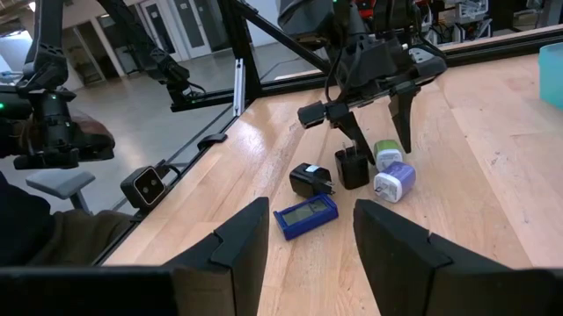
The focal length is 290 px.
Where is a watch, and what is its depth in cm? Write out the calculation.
Position in the image: (305, 215)
Endpoints: (280, 226), (334, 202)
Span in pixels = sqrt((334 - 280)**2 + (226 - 202)**2) = 59 px
True span ~ 6.2 cm
Depth = focal length * true span / span in pixels = 290 * 6.2 / 59 = 30.5 cm
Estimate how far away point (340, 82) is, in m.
0.343
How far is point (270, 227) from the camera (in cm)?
31.4
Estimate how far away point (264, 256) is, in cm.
9.1
